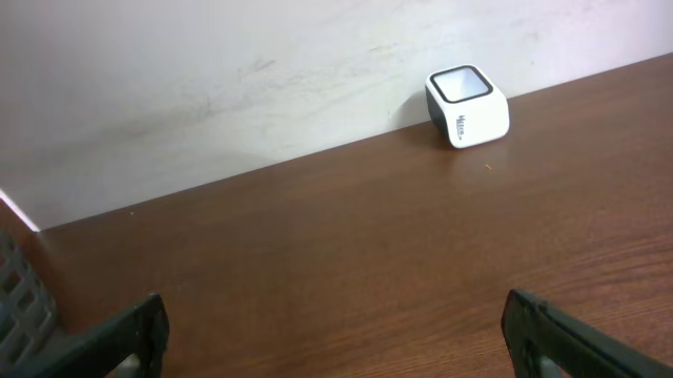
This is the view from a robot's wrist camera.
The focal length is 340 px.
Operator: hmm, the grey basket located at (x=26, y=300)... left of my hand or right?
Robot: left
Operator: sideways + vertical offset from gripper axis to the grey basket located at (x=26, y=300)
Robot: 29.1 cm to the left; 16.1 cm down
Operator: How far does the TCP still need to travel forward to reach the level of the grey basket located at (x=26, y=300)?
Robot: approximately 16.7 cm
